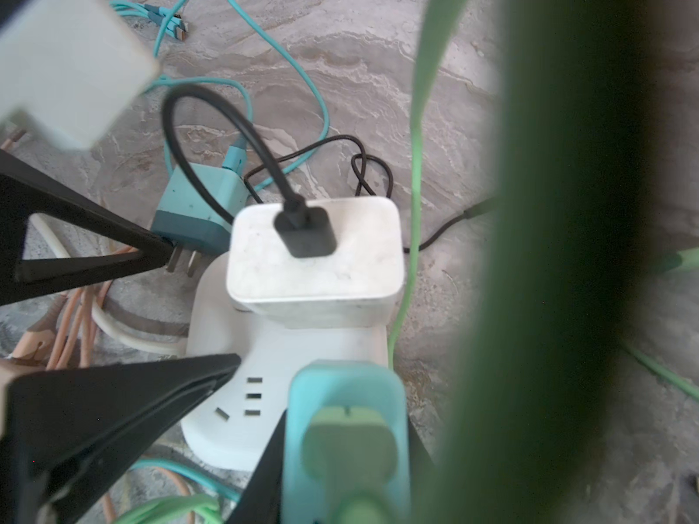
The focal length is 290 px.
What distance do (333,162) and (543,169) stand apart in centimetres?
13.5

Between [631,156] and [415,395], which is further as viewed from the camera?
[631,156]

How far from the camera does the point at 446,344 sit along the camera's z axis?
163mm

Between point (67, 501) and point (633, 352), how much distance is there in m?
0.240

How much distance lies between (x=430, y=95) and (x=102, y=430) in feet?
0.789

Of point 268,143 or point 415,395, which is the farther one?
point 268,143

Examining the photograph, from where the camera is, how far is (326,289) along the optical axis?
0.283ft

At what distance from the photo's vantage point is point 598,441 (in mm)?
147

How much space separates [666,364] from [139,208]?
321 millimetres

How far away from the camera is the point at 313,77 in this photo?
226 mm

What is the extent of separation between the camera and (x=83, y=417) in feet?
0.213

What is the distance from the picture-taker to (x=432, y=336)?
0.165 metres

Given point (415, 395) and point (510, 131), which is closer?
point (415, 395)

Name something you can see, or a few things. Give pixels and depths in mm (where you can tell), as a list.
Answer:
- green cable (548,272)
- white charger (316,272): 88 mm
- light blue plug (344,383): 64 mm
- white socket strip (280,363): 135 mm

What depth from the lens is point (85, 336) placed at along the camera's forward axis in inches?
6.51

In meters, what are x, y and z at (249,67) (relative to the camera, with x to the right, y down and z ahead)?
(-0.083, -0.150, 0.234)

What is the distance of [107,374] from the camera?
0.076m

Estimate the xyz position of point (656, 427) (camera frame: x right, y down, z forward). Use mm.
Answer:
(144, 73, 148)
